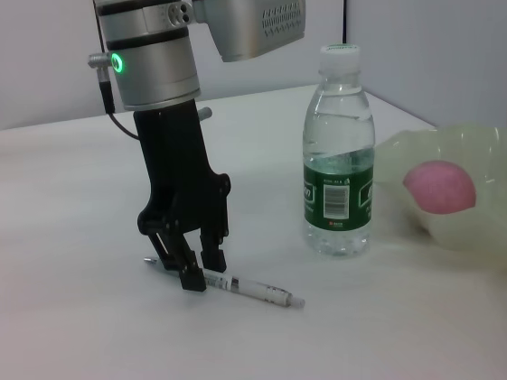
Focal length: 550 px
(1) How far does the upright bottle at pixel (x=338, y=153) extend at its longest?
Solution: 18.2 cm
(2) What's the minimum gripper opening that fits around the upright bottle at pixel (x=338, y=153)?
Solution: 5.7 cm
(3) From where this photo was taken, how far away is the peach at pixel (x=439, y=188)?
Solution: 48.6 cm
